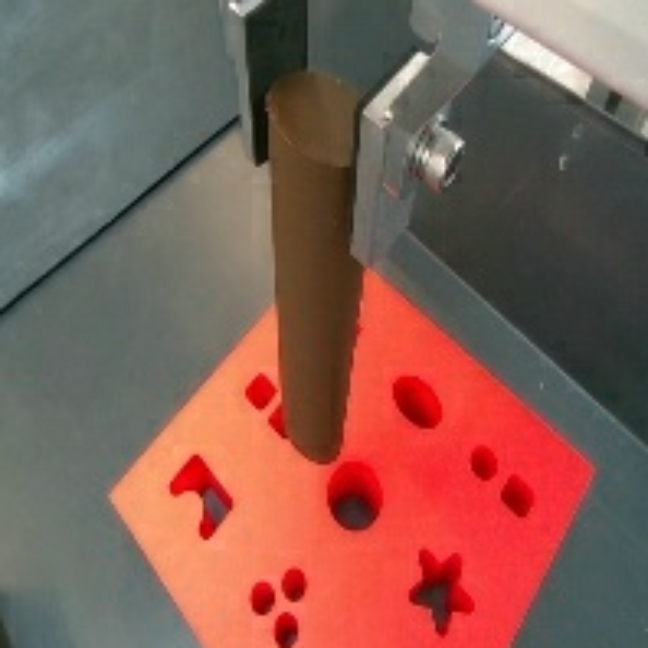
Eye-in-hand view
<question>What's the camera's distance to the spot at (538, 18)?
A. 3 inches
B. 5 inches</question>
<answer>A.</answer>
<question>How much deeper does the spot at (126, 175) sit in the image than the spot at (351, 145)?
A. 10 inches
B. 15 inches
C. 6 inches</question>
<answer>B.</answer>
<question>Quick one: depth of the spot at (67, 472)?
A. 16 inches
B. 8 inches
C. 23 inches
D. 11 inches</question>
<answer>A.</answer>
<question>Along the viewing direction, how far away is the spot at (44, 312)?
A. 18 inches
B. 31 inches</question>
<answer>A.</answer>
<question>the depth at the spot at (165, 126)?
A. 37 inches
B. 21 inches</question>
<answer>B.</answer>
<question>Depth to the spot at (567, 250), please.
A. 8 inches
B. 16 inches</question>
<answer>B.</answer>
